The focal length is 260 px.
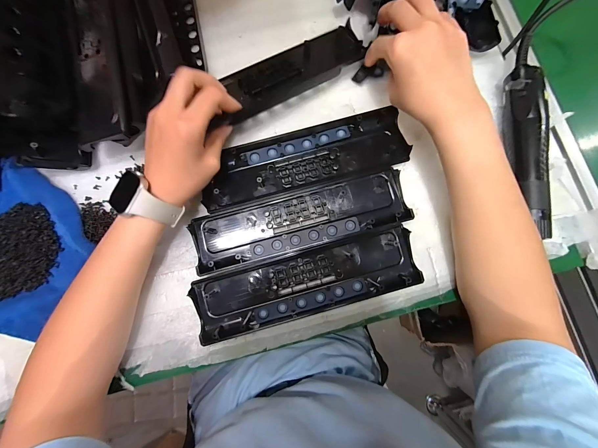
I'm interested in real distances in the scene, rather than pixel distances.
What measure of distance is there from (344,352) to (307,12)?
1.630 ft

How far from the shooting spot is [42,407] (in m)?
0.22

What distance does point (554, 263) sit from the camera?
0.30 m

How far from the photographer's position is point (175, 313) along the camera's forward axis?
29.1 cm

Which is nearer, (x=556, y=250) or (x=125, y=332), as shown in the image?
(x=125, y=332)

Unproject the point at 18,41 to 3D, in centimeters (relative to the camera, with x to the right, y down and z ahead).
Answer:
(-28.6, -18.6, 26.2)

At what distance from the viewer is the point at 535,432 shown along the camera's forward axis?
178 mm

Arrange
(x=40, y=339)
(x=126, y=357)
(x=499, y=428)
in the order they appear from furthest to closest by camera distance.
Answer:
(x=126, y=357), (x=40, y=339), (x=499, y=428)

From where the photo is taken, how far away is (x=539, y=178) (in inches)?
11.11

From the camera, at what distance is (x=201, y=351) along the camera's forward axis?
291 millimetres

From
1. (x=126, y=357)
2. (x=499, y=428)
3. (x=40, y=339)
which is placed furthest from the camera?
(x=126, y=357)

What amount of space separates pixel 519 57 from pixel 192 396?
0.69 metres

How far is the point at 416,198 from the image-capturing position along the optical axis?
31.0 cm

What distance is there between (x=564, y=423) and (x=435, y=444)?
0.09 metres

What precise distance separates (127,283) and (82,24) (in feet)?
0.90

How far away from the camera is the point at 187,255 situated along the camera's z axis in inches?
12.03

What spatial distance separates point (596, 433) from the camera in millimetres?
172

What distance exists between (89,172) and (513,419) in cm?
48.3

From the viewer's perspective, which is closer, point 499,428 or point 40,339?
point 499,428

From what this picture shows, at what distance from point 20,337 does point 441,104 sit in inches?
19.74

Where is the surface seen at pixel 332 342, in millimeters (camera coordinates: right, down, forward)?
(54, 192, 416)

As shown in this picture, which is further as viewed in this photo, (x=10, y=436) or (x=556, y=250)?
(x=556, y=250)

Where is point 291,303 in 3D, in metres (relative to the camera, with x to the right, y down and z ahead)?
(-0.008, 0.090, 0.289)
